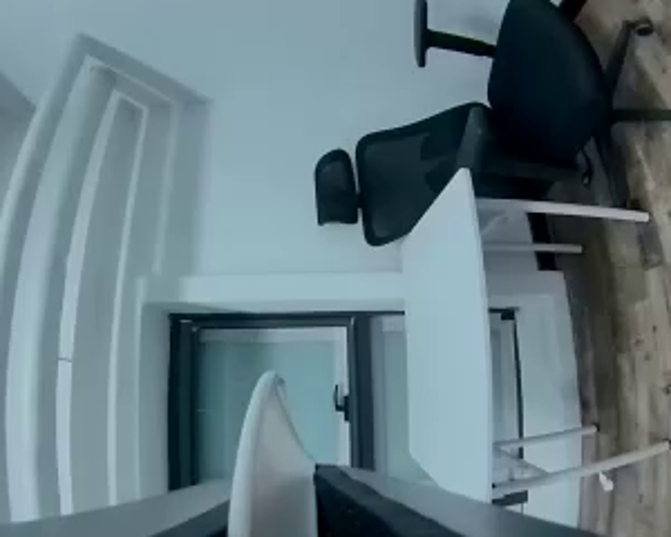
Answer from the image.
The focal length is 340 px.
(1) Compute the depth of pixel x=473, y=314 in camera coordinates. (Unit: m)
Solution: Pixel x=473, y=314 sits about 0.712 metres away.
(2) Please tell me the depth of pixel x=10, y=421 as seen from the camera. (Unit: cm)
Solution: Its depth is about 73.9 centimetres.
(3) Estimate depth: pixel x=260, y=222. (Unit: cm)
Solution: The camera is 138.0 centimetres from pixel x=260, y=222.
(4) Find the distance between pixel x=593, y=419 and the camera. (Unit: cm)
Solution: Close to 109.5 centimetres.
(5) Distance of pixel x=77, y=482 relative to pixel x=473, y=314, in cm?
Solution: Looks like 143.7 centimetres.
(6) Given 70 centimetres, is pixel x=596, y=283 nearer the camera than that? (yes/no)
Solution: No.
